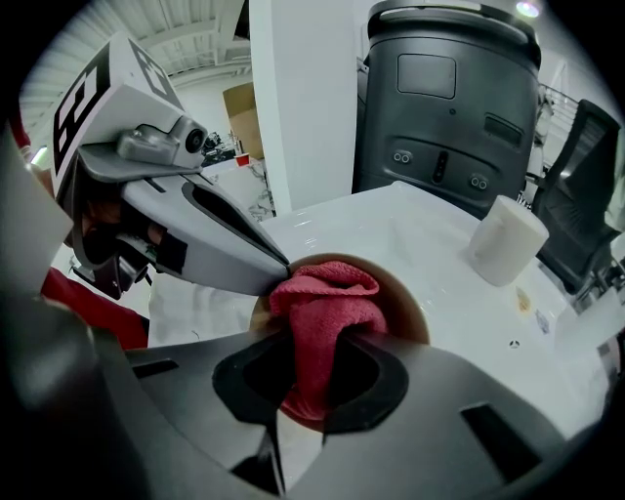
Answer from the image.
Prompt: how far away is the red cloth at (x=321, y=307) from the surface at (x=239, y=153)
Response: approximately 84.3 cm

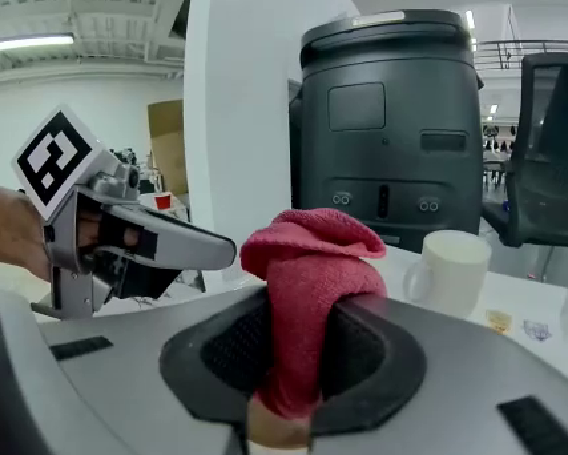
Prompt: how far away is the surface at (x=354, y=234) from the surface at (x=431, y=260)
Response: approximately 17.0 cm

